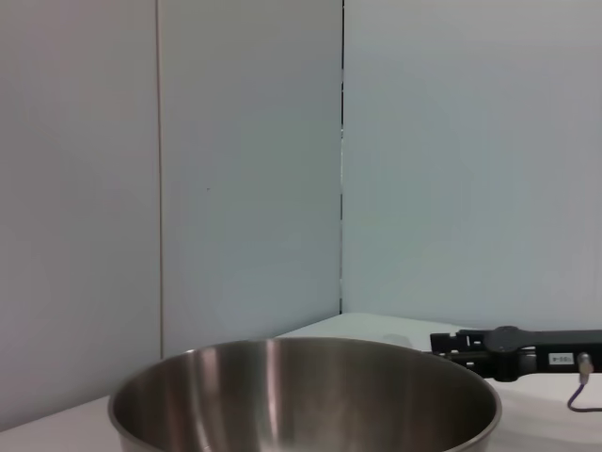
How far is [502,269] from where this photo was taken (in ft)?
2.667

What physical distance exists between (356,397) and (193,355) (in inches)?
4.76

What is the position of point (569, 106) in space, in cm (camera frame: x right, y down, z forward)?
(35.9, -15.9, 75.7)

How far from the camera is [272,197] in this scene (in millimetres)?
796

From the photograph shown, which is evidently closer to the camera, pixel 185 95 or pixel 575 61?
pixel 185 95

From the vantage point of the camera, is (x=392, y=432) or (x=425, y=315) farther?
(x=425, y=315)

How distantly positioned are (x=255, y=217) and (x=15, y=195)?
12.95 inches

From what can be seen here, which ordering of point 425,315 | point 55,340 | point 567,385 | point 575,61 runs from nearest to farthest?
point 55,340, point 567,385, point 575,61, point 425,315

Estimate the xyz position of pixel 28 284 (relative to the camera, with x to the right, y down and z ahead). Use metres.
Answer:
(-0.234, 0.050, 0.509)

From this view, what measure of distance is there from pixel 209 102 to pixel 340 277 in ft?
1.296

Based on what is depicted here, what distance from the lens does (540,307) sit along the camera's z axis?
2.586ft

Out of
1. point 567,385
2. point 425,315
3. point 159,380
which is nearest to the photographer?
point 159,380

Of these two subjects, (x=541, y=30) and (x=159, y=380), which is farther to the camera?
(x=541, y=30)

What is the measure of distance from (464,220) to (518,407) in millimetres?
349

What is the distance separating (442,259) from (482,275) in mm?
61

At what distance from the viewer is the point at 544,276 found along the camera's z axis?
784 millimetres

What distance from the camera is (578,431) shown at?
1.607 ft

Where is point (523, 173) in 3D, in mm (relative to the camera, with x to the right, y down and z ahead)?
(313, -75, 792)

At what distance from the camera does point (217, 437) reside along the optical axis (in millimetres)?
380

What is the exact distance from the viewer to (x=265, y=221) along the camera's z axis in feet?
2.578

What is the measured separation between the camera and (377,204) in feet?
3.001

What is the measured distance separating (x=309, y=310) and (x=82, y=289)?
40.4cm

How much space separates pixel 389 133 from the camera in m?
0.898
